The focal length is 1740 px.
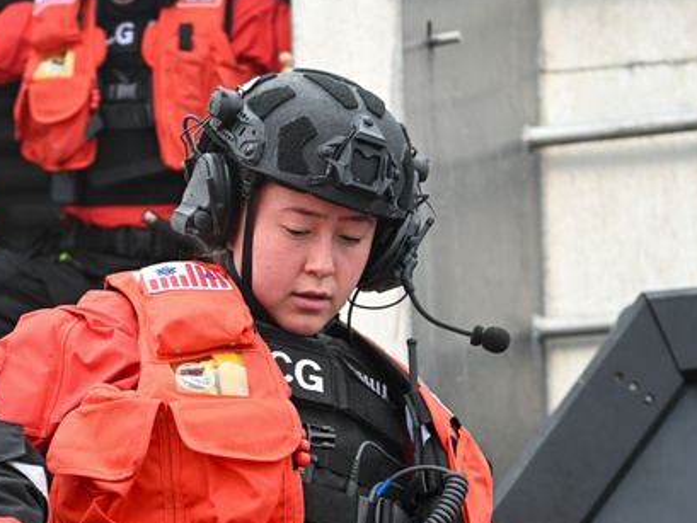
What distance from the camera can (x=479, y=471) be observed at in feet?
9.75

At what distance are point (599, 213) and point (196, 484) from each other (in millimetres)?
3006

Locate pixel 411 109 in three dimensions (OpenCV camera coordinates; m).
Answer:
(0.16, -0.39, 4.54)

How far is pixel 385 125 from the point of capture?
9.42 feet

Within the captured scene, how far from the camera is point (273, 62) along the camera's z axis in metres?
5.38

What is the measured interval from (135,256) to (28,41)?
2.73ft

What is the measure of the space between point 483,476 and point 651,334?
86cm

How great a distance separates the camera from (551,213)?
534 cm

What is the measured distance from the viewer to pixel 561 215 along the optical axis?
534 centimetres

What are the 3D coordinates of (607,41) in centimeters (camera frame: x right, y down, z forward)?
(78, -67, 549)

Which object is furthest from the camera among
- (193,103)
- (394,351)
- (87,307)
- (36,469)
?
(193,103)

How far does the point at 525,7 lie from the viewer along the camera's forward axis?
5.49 metres

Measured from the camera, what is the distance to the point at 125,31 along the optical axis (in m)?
5.30

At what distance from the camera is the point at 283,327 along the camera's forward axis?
113 inches

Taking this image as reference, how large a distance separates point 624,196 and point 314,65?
126cm

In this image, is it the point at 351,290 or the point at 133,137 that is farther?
the point at 133,137

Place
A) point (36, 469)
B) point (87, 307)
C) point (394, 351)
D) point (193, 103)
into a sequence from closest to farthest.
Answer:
point (36, 469)
point (87, 307)
point (394, 351)
point (193, 103)

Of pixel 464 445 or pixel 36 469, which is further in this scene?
pixel 464 445

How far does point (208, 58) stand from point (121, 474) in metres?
2.89

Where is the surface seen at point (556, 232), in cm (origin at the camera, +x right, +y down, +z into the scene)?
(62, -8, 533)

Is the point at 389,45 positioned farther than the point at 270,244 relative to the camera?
Yes

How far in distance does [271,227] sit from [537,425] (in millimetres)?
2391

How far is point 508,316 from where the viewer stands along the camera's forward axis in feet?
16.3
